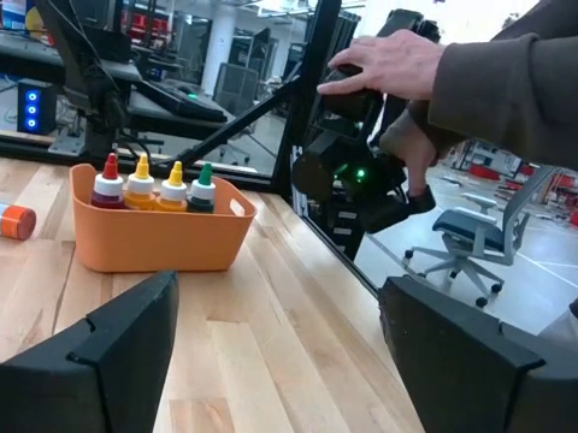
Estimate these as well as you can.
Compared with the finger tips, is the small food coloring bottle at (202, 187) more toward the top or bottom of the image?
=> top
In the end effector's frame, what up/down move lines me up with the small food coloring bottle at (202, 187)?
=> down 6.4 cm
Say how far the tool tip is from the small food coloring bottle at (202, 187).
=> 35.7 cm
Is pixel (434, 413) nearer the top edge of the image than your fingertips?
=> no
